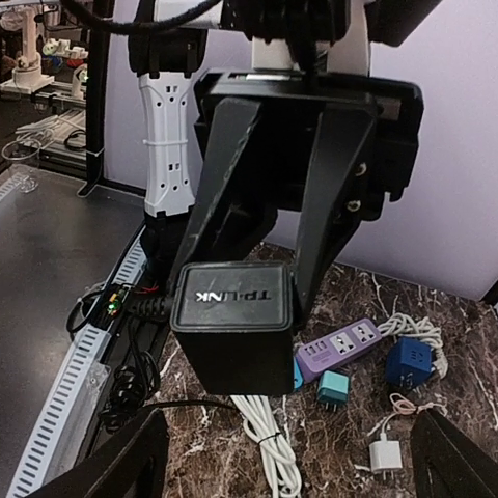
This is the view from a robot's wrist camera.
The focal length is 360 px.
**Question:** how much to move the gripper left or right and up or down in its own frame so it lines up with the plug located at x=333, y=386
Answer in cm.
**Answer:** right by 6.1 / down by 30.2

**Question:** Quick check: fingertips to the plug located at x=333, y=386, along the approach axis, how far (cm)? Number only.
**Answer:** 29.4

